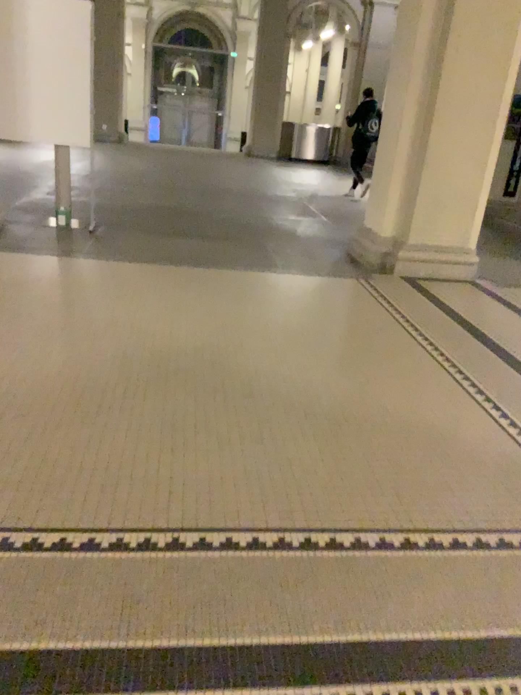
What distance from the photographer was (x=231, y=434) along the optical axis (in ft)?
7.62

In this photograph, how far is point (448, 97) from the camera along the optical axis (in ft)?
15.3

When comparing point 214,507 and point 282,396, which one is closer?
point 214,507

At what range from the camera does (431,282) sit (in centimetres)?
497

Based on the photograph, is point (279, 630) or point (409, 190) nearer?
point (279, 630)

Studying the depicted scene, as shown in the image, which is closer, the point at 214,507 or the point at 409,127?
the point at 214,507

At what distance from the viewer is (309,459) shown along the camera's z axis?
87.0 inches

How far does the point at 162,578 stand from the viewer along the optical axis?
5.21 feet

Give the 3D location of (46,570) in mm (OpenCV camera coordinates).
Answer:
(-574, 619, 1568)

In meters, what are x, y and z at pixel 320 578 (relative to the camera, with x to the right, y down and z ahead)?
(0.17, 0.67, 1.64)

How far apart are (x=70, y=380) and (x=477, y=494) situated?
1747 mm

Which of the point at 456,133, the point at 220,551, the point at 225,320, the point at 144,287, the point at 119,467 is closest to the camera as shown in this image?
the point at 220,551

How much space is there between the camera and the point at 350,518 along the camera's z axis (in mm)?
1900

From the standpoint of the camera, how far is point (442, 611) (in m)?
1.57

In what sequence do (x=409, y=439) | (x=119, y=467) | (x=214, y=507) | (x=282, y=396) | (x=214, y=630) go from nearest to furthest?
(x=214, y=630) → (x=214, y=507) → (x=119, y=467) → (x=409, y=439) → (x=282, y=396)

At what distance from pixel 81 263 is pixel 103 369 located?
185cm

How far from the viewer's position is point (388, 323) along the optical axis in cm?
384

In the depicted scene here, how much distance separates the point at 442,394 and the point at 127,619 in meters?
1.94

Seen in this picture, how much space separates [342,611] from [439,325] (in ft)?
8.74

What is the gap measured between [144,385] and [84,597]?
48.2 inches

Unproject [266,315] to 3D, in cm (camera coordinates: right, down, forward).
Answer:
(4, -16, 369)

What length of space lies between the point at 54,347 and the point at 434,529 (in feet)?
6.45

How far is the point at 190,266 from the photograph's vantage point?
456 cm
